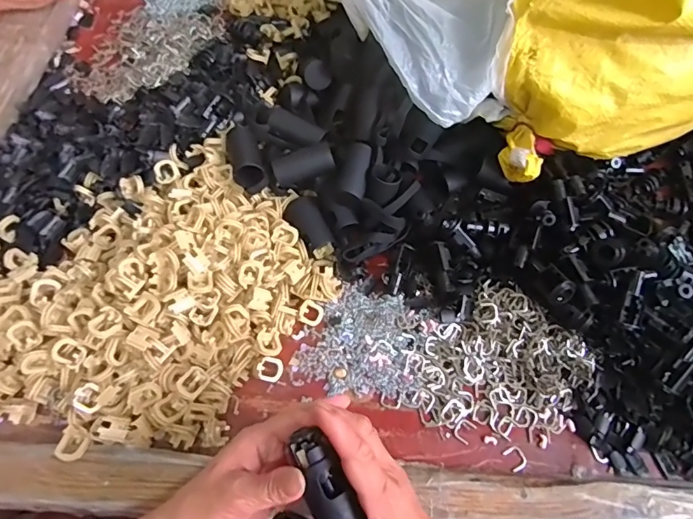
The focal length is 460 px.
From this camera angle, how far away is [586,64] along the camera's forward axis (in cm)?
38.3

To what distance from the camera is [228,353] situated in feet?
1.467

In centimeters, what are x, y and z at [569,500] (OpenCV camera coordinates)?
(19.0, 20.6, 37.4)

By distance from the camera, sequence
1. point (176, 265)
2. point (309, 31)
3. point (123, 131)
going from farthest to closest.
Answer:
point (309, 31)
point (123, 131)
point (176, 265)

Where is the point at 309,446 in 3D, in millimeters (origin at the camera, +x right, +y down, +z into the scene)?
(-22, 116, 287)

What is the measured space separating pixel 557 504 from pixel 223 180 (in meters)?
0.438

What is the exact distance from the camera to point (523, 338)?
0.428 meters

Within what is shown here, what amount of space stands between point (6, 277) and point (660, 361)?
2.014ft

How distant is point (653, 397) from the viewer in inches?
15.70

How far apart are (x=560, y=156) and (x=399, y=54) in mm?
194

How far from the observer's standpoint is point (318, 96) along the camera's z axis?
53.2cm

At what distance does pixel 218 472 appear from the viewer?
0.989 feet

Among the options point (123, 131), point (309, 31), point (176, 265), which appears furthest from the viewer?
point (309, 31)

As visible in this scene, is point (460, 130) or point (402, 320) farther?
point (460, 130)

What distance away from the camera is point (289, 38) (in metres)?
0.580

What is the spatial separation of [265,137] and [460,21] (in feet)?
0.748

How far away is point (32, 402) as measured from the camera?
425mm

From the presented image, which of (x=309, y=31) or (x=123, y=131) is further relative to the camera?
(x=309, y=31)

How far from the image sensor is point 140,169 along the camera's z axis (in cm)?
48.4

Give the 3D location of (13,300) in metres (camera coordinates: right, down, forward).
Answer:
(-0.301, 0.037, 0.448)

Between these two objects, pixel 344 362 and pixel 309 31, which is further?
pixel 309 31

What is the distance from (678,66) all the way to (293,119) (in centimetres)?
36.0

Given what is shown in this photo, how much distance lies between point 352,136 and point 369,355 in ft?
0.775
